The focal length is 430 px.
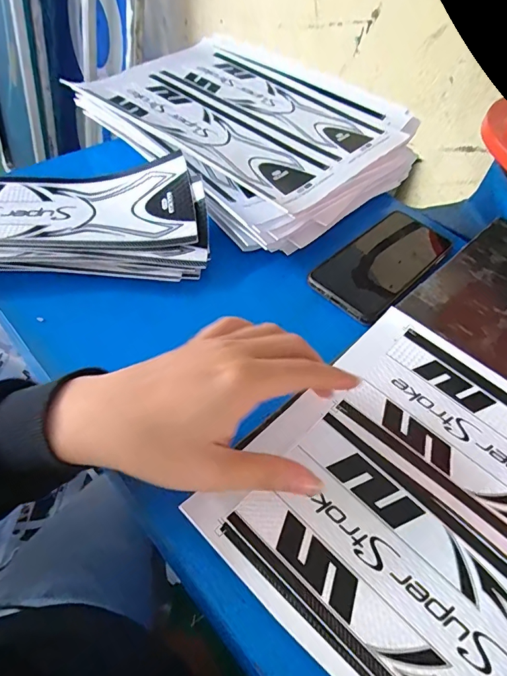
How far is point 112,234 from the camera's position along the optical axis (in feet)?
1.310

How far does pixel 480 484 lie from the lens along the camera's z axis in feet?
0.916

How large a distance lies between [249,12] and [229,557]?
1464mm

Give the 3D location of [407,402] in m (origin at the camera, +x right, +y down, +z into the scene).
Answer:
(0.113, 0.047, 0.313)

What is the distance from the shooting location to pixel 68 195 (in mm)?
422

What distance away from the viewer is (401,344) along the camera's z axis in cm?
34.6

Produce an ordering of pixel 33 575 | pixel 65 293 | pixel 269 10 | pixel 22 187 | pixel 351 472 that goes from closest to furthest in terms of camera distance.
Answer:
pixel 351 472 < pixel 65 293 < pixel 22 187 < pixel 33 575 < pixel 269 10

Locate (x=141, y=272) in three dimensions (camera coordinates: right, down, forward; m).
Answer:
(-0.102, -0.060, 0.388)

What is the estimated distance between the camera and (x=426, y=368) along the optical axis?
1.096 feet

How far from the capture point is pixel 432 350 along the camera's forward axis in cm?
34.6

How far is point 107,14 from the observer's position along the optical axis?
1.491 meters

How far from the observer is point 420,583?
240mm

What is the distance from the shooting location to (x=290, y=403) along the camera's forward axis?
0.303m

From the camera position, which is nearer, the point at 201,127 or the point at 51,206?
the point at 51,206

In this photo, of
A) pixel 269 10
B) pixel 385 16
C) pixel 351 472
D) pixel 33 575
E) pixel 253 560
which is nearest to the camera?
pixel 253 560

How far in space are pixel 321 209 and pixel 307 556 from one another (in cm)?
30.5

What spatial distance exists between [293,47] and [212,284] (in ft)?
3.572

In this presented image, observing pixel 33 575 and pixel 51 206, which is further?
pixel 33 575

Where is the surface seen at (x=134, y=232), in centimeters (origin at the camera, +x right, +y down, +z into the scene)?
(-11.2, -9.9, 39.9)

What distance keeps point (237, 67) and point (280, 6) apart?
799 millimetres

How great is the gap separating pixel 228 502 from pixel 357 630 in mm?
94

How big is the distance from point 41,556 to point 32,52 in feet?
6.400

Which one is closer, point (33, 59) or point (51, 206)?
point (51, 206)
